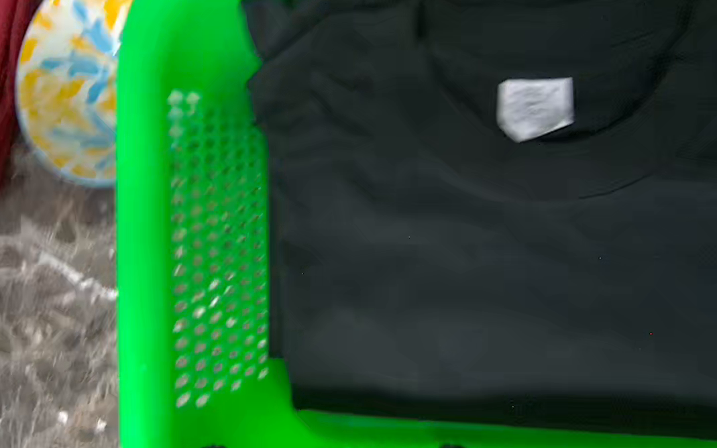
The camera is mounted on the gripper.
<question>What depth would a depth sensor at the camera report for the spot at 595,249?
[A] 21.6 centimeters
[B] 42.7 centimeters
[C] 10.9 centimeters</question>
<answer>A</answer>
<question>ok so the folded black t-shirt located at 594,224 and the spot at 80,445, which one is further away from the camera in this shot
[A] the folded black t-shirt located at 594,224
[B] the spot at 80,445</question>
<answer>B</answer>
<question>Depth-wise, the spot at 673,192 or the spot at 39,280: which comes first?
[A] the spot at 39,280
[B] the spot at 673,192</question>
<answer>B</answer>
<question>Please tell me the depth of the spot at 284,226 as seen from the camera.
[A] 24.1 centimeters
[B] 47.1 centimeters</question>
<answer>A</answer>
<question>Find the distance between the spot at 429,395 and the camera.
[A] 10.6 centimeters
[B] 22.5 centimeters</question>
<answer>B</answer>
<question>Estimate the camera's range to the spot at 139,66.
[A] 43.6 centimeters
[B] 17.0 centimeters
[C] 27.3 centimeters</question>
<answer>B</answer>
